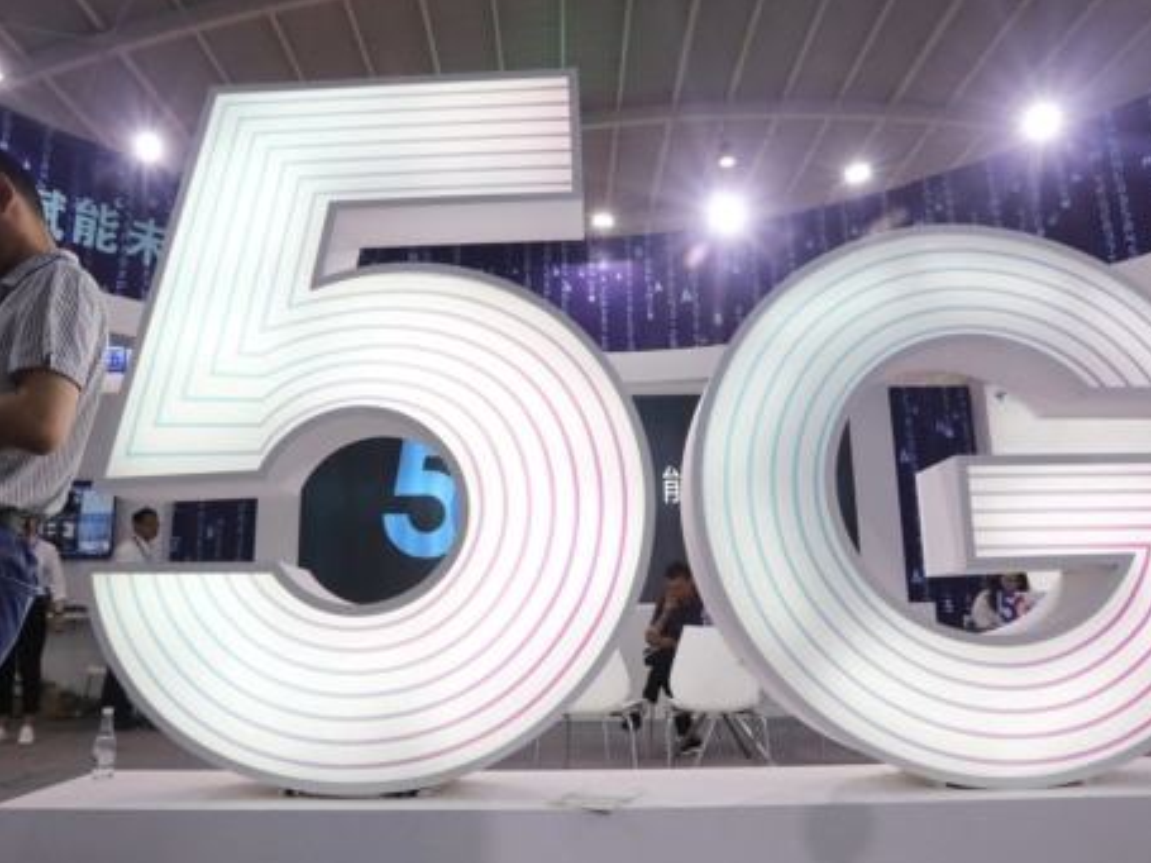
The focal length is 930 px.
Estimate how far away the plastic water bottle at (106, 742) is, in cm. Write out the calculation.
Edges: (106, 707), (104, 777)
Real span: about 19.1 cm
Apparent span = sqrt((106 - 104)^2 + (777 - 707)^2) = 70 px
Depth = focal length * real span / apparent span = 930 * 19.1 / 70 = 253.8 cm
